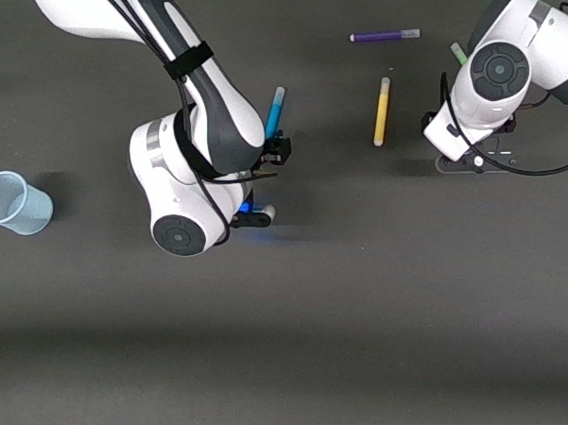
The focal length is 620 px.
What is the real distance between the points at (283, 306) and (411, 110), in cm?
40.9
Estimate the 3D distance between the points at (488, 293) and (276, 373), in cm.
36.4
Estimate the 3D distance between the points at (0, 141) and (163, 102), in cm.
30.5
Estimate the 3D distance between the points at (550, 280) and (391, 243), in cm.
26.5
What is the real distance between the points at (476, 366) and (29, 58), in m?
0.989
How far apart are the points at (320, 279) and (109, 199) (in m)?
0.398
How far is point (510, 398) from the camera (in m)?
0.952
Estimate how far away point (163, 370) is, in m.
0.986
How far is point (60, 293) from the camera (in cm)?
102.8
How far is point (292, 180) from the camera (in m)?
1.088
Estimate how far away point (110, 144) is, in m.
1.122
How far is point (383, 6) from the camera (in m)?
1.198
